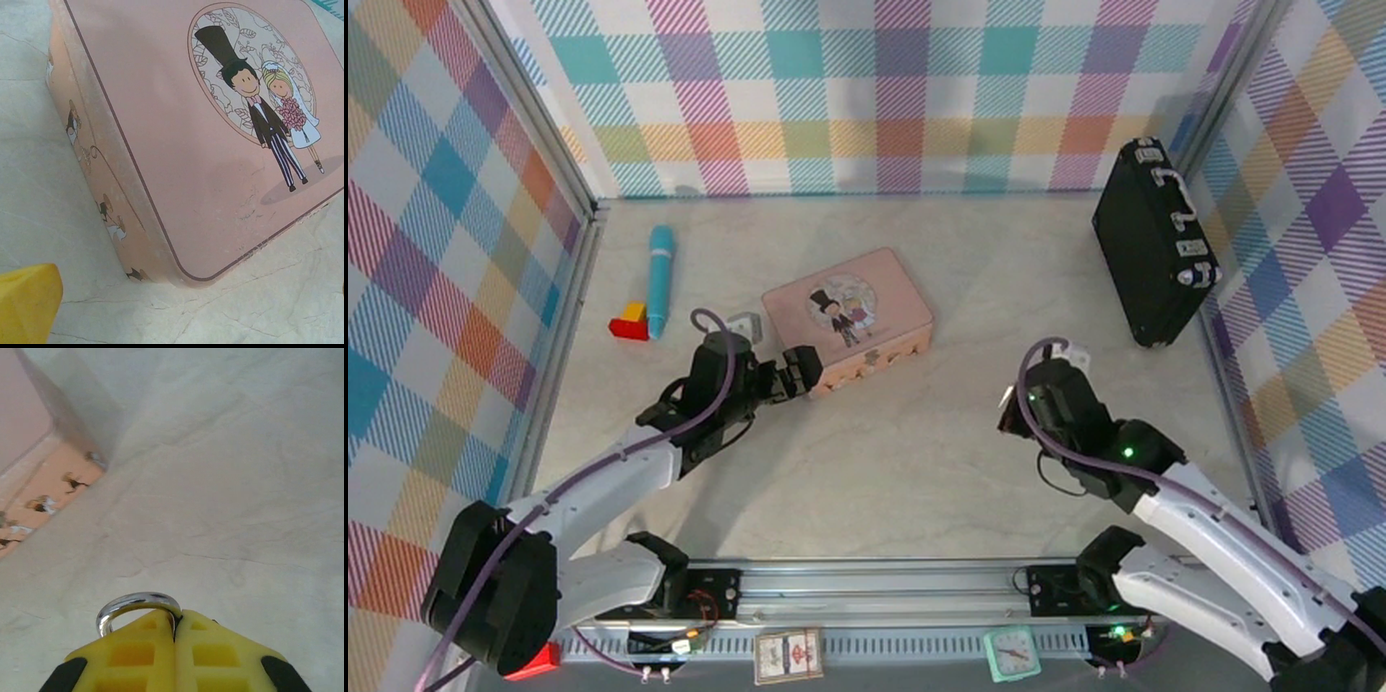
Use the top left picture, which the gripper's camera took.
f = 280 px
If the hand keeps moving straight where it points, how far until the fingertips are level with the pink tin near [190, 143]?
7.4 cm in the pointing direction.
